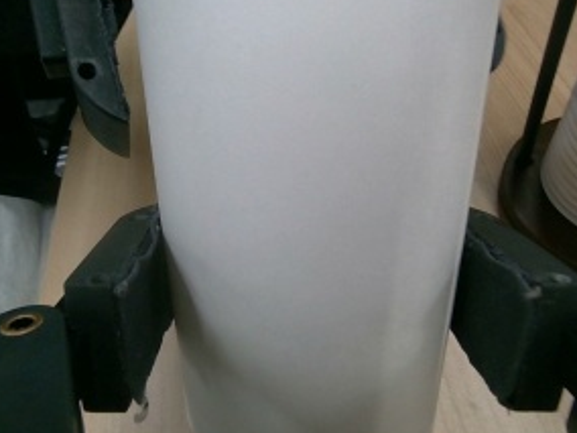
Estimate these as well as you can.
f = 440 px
Point (80, 269) is at a depth of 6.8 centimetres.
Point (222, 301) is at a depth of 7.2 centimetres.
Point (224, 232) is at a depth of 6.7 centimetres.
Point (545, 338) is at a depth of 6.8 centimetres.
Point (230, 389) is at a depth of 7.9 centimetres.
